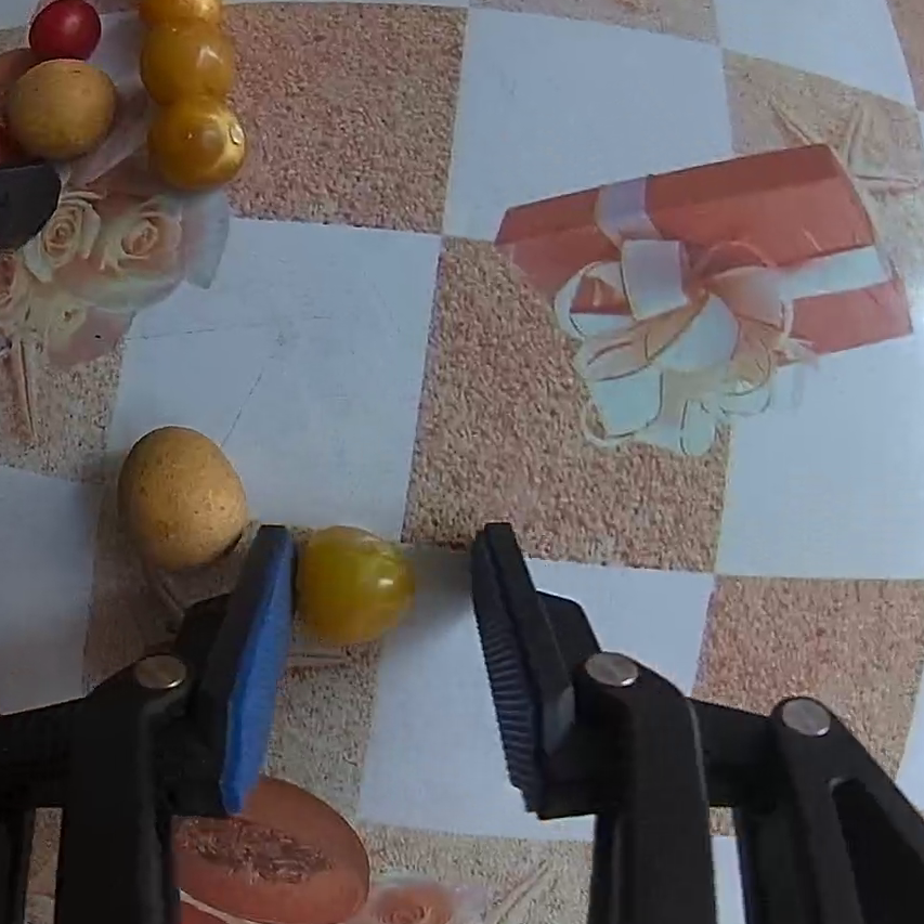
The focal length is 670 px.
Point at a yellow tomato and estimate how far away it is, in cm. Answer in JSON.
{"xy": [350, 581], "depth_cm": 11.3}
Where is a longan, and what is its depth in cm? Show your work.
Location: (178, 496)
Endpoints: (157, 429), (202, 566)
Size in pixels = √((202 − 157)² + (566 − 429)²) = 144 px
Physical size ≈ 2.7 cm
Depth = focal length × physical size ÷ size in pixels = 670 × 2.7 ÷ 144 = 12.6 cm
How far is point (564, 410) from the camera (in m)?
0.131
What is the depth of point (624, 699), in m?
0.066
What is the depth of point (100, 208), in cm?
14.9
